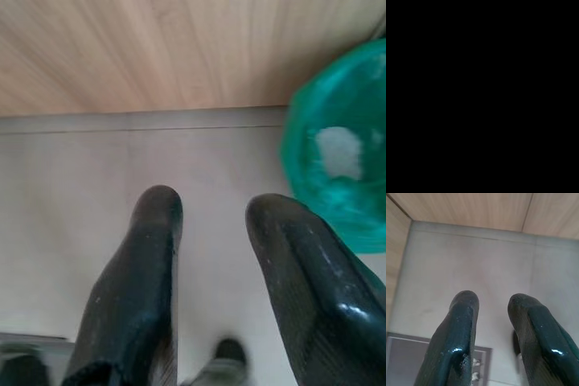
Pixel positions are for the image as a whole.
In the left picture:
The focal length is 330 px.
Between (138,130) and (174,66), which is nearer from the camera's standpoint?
(174,66)

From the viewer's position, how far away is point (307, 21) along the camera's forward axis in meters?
0.42

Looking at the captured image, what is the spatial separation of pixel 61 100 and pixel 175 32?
0.36m

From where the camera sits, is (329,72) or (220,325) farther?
(220,325)

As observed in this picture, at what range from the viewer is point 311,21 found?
423 millimetres

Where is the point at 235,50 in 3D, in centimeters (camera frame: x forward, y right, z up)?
(48.6, 6.3, 21.4)

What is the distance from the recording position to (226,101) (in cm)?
65.7

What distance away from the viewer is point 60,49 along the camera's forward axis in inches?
19.38

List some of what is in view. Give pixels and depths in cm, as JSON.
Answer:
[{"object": "green-lined bin", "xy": [358, 145], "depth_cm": 55.5}]

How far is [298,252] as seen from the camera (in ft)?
0.22

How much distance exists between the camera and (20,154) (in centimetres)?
79.6

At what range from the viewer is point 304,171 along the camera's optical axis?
0.46m

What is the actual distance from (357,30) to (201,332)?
1.816 ft

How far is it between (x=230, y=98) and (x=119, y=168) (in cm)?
28.6

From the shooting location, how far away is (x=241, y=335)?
0.61 m

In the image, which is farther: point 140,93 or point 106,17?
point 140,93

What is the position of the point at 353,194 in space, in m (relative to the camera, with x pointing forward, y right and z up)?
(0.405, 0.196, -0.001)

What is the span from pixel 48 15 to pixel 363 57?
41.6 centimetres
